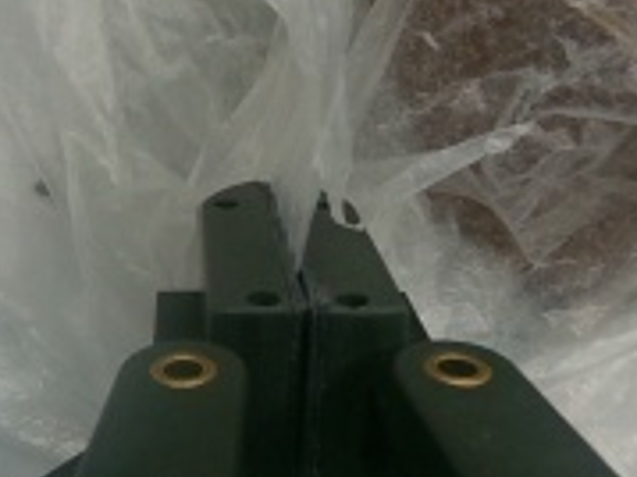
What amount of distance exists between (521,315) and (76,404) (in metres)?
0.065

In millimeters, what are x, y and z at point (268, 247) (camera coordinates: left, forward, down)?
(6, 94, 1)

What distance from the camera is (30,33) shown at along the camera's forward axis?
12.5 centimetres

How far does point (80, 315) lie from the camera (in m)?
0.115

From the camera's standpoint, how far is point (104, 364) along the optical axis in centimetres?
11.4

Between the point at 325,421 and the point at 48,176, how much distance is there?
6.6 cm

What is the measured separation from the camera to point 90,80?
4.90 inches

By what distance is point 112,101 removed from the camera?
0.125 meters

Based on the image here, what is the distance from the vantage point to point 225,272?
3.46 inches

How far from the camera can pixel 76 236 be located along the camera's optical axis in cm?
11.8

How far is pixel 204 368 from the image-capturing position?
0.248ft

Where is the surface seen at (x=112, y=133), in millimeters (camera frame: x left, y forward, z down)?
(34, 124, -17)

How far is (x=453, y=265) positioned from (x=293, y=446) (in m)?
0.039

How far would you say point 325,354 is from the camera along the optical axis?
8.2 cm

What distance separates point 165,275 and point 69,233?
0.055 feet

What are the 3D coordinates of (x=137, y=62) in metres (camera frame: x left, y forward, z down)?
(0.030, 0.127, -0.029)
